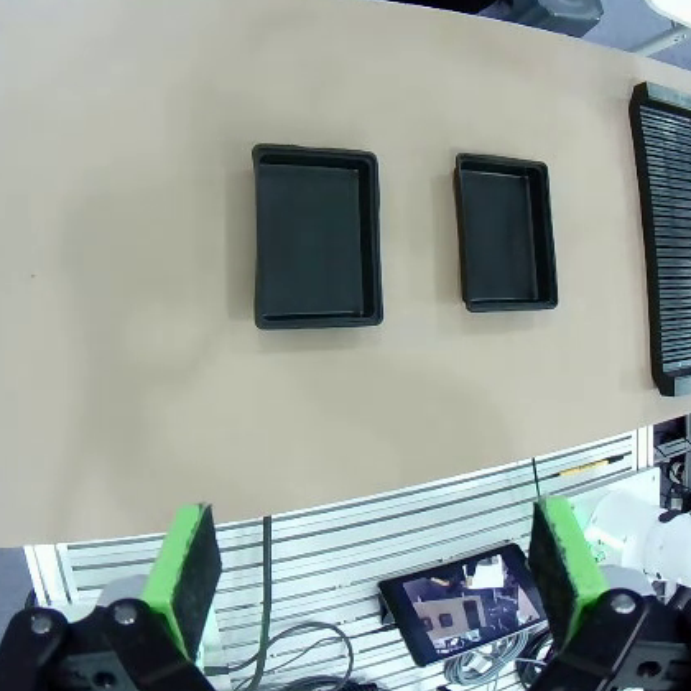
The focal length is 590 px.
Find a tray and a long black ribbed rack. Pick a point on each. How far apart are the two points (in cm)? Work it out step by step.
Tray: at (316, 193), depth ≈ 63.2 cm
Long black ribbed rack: at (678, 208), depth ≈ 83.5 cm
Difference in the image plane ≈ 54.3 cm
Depth difference = 83.5 - 63.2 = 20.3 cm
Straight-line distance = √(difference in the image plane² + depth difference²) = √(54.3² + 20.3²) = 58.0 cm
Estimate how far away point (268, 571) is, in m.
0.711
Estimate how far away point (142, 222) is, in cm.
56.4
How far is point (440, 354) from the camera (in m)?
0.696
